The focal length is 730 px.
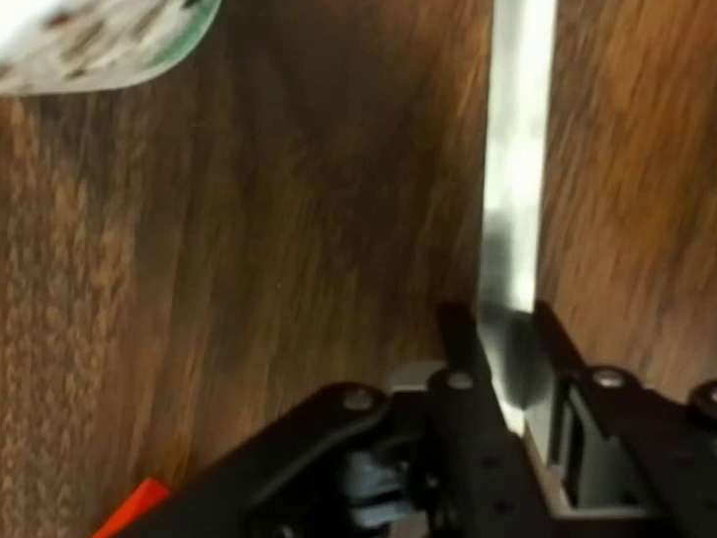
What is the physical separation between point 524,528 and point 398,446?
3.7 centimetres

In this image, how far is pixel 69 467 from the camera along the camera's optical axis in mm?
176

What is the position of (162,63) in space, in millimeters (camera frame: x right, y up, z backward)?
(-41, 43, -150)

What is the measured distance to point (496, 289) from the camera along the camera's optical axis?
0.534 ft

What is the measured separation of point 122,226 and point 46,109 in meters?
0.030

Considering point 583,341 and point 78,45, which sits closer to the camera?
point 78,45

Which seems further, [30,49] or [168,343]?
[168,343]

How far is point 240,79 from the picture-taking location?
0.543ft

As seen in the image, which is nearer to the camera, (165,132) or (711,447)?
(711,447)

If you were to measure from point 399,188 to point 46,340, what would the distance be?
3.54 inches

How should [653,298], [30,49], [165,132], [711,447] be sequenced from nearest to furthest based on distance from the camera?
1. [30,49]
2. [711,447]
3. [165,132]
4. [653,298]

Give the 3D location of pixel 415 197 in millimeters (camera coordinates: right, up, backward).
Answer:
(14, 17, -174)

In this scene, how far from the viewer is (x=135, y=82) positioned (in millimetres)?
159

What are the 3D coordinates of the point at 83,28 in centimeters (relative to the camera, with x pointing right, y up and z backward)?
(-2.7, 2.4, -7.1)

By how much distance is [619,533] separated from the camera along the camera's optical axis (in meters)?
0.094

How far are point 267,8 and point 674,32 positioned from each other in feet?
0.327

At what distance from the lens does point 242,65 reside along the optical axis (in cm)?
16.5

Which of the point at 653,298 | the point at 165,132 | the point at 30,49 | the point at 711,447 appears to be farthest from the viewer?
the point at 653,298

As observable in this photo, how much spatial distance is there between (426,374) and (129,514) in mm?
76

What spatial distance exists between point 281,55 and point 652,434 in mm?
112

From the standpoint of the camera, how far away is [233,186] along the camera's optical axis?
169mm

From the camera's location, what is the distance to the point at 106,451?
0.176m

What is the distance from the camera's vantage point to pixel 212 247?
0.560 feet
